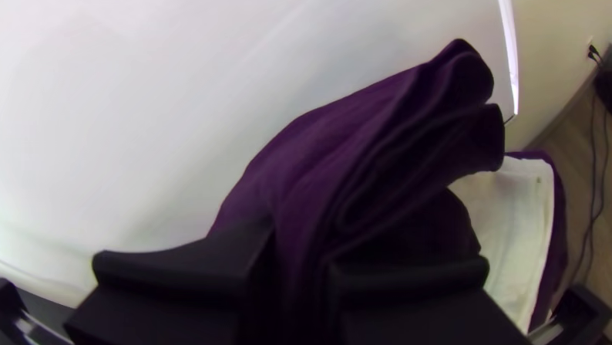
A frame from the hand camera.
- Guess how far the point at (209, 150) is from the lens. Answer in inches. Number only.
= 18
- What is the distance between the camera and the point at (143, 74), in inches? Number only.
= 12
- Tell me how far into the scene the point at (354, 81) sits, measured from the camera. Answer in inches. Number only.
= 16
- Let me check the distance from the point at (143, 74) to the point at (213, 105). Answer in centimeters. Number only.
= 12
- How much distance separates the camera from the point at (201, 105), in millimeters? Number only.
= 372
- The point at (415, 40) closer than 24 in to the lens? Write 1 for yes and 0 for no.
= 1
